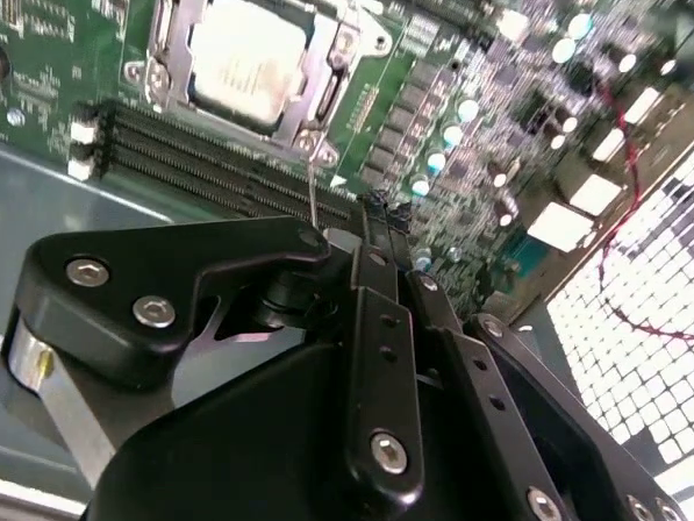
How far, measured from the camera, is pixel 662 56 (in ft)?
0.591

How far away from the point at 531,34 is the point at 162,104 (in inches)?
6.29

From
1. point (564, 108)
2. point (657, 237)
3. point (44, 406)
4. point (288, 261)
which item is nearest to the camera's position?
point (44, 406)

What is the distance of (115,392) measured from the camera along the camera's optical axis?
0.067m

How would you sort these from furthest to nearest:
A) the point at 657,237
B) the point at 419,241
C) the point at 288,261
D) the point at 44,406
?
the point at 419,241
the point at 657,237
the point at 288,261
the point at 44,406

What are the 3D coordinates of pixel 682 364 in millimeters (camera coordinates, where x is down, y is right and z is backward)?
(32, 102, -141)

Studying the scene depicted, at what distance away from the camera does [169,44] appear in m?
0.188

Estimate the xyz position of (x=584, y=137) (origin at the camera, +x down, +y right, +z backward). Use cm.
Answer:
(-5.4, 10.4, -20.2)

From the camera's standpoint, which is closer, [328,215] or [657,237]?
[657,237]

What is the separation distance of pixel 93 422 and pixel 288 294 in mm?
51

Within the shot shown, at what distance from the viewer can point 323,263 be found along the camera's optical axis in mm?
111

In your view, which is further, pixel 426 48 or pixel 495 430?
pixel 426 48

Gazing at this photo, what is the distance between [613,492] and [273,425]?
5.9 centimetres

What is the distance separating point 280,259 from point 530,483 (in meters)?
0.062

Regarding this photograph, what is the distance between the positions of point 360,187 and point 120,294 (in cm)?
16.8

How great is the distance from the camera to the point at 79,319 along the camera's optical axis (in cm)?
6.5

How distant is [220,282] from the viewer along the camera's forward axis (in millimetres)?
90

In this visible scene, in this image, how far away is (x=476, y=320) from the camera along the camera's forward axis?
120 mm

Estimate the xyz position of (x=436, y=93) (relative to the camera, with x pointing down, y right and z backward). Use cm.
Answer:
(-7.1, 3.8, -19.7)

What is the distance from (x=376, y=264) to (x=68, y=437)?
73mm

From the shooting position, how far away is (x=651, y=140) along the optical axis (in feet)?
0.610

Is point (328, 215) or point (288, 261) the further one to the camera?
point (328, 215)

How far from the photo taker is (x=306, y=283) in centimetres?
10.7
